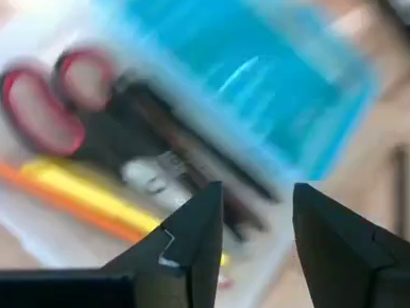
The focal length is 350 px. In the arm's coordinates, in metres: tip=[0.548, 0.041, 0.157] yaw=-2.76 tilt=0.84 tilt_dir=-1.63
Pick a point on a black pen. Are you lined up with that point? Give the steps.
Black pen: pixel (213, 148)
Going straight down, the gripper lands at: (152, 240)
Offset right in the picture ≈ 0.035 m
Offset up in the picture ≈ 0.063 m
Picture right, in the arm's axes = (cos(yaw), sin(yaw)) = (cos(-2.76), sin(-2.76)) = (-0.928, -0.372)
Picture up, in the arm's axes = (-sin(yaw), cos(yaw)) = (0.372, -0.928)
Move = offset right × picture right + offset up × picture up = 0.035 × (-0.928, -0.372) + 0.063 × (0.372, -0.928) = (-0.009, -0.071) m
Target = tip + move = (0.548, 0.041) + (-0.009, -0.071) = (0.539, -0.030) m
Distance to move = √((-0.009)² + (-0.071)²) = 0.072 m
Lined up (within 0.02 m)? 0.072 ≥ 0.02, so no
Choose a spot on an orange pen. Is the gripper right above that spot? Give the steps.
Orange pen: pixel (43, 189)
Going straight down, the gripper lands at: (152, 240)
Offset right in the picture ≈ -0.069 m
Offset up in the picture ≈ 0.024 m
Picture right, in the arm's axes = (cos(yaw), sin(yaw)) = (cos(-2.76), sin(-2.76)) = (-0.928, -0.372)
Picture up, in the arm's axes = (-sin(yaw), cos(yaw)) = (0.372, -0.928)
Move = offset right × picture right + offset up × picture up = -0.069 × (-0.928, -0.372) + 0.024 × (0.372, -0.928) = (0.073, 0.003) m
Target = tip + move = (0.548, 0.041) + (0.073, 0.003) = (0.621, 0.044) m
Distance to move = √(0.073² + 0.003²) = 0.073 m
Lined up (within 0.02 m)? 0.073 ≥ 0.02, so no
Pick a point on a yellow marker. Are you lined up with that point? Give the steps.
Yellow marker: pixel (91, 189)
Going straight down, the gripper lands at: (152, 240)
Offset right in the picture ≈ -0.043 m
Offset up in the picture ≈ 0.027 m
Picture right, in the arm's axes = (cos(yaw), sin(yaw)) = (cos(-2.76), sin(-2.76)) = (-0.928, -0.372)
Picture up, in the arm's axes = (-sin(yaw), cos(yaw)) = (0.372, -0.928)
Move = offset right × picture right + offset up × picture up = -0.043 × (-0.928, -0.372) + 0.027 × (0.372, -0.928) = (0.050, -0.009) m
Target = tip + move = (0.548, 0.041) + (0.050, -0.009) = (0.598, 0.032) m
Distance to move = √(0.050² + (-0.009)²) = 0.051 m
Lined up (within 0.02 m)? 0.051 ≥ 0.02, so no
